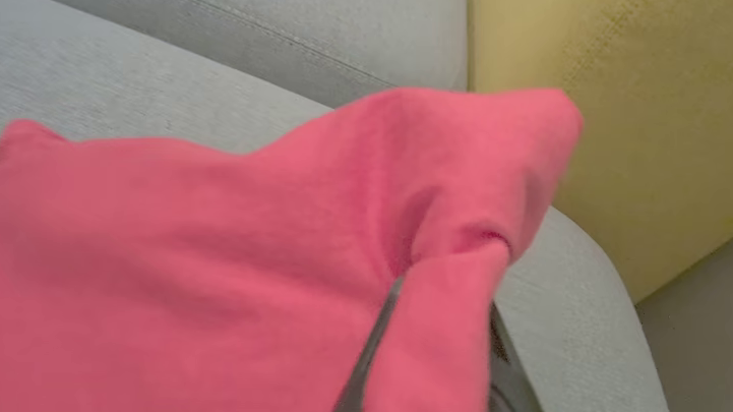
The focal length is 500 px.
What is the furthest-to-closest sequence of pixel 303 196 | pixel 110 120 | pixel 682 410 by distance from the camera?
pixel 682 410 → pixel 110 120 → pixel 303 196

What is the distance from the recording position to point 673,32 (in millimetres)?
368

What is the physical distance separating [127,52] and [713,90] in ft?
1.407

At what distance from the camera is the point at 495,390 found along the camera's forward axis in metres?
0.068

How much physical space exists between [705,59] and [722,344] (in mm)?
322

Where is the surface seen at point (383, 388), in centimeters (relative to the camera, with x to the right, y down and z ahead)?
(0.2, 2.6, 7.0)

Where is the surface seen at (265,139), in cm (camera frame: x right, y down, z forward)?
(-5.8, -3.8, 30.6)

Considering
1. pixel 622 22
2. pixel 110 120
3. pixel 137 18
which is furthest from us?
pixel 137 18

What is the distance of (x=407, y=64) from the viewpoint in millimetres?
502

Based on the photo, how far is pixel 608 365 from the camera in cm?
29.7

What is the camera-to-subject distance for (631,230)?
1.632 feet

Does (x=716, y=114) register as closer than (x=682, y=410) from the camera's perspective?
Yes

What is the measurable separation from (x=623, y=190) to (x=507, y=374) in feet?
1.510

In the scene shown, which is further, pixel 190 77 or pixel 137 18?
pixel 137 18

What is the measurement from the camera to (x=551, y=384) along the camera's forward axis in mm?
264

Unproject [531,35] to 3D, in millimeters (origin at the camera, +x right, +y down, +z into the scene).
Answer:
(161, -167, 487)

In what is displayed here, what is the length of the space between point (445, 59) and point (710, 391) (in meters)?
0.465

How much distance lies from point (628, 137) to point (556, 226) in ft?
0.384

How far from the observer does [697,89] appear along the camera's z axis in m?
0.387

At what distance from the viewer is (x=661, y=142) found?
1.393ft

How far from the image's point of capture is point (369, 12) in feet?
1.675

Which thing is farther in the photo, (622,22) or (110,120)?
(622,22)

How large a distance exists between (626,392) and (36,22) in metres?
0.411
